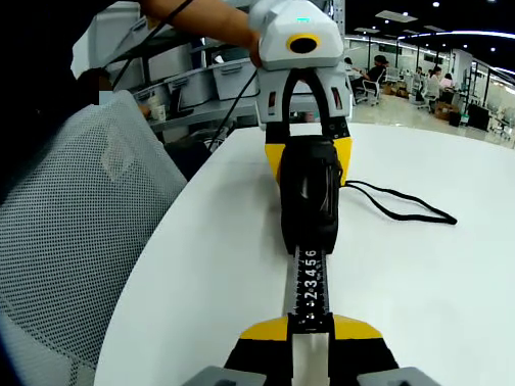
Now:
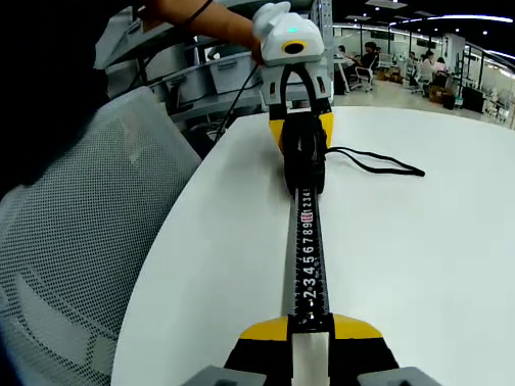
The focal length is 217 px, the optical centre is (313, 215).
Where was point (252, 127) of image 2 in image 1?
[250, 143]
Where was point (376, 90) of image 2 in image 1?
[382, 104]
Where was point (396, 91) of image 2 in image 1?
[402, 106]
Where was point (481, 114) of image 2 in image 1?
[486, 133]
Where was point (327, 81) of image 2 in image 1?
[345, 94]
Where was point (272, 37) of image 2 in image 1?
[273, 28]
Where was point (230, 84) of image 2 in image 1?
[233, 90]
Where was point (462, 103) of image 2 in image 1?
[467, 120]
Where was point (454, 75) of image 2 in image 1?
[460, 91]
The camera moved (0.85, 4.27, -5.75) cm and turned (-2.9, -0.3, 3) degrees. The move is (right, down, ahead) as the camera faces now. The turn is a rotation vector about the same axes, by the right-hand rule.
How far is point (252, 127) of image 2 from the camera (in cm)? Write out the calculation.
Same point in image 1: (250, 143)
Lens distortion: too large to triangulate
Depth ≈ 45.2 cm
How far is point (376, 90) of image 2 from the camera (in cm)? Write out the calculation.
Same point in image 1: (382, 104)
Lens distortion: too large to triangulate
Depth ≈ 392.0 cm
